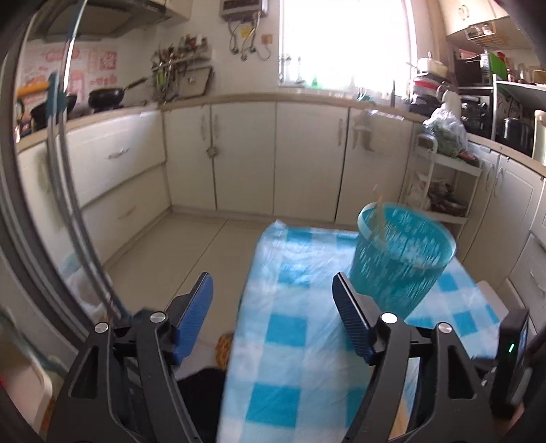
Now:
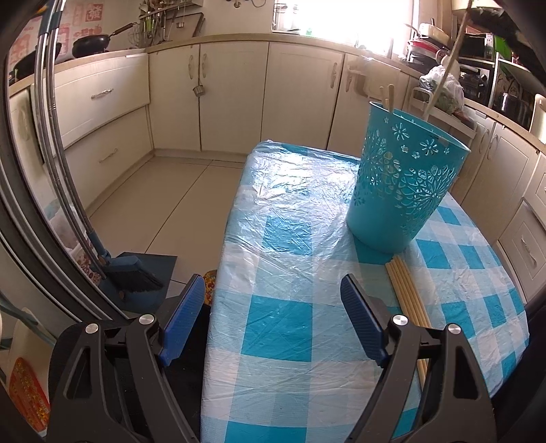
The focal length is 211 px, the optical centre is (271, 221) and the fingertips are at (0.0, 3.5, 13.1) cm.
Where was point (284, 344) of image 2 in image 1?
[276, 414]
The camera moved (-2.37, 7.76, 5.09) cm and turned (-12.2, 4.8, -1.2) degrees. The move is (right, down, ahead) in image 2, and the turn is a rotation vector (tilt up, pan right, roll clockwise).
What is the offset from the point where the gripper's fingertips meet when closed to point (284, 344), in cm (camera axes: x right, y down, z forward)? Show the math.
Match in image 1: (276, 414)
Lens distortion: significant, but it mostly cancels in the depth
Without the rotation = (276, 414) rotated by (12.2, -4.8, 1.2) degrees = (256, 344)
Parallax in x = 256 − 284 = -28 px
Pixels from centre = 256 − 271 = -15 px
Depth = (focal length × move right − pixels from centre × move ahead) / parallax = (211 × (-2.37) − (-15) × 5.09) / (-28) = (-500.07 − (-76.35)) / (-28) = -423.72 / (-28) = 15.1 cm
Right of the camera ≈ 1.0 cm
Down from the camera ≈ 10.0 cm
From the fingertips = (right, down, depth) − fingertips = (1.0, 10.0, 15.1) − (0.0, 3.5, 13.1) = (1.0, 6.5, 2.0) cm
Between the fingers? no
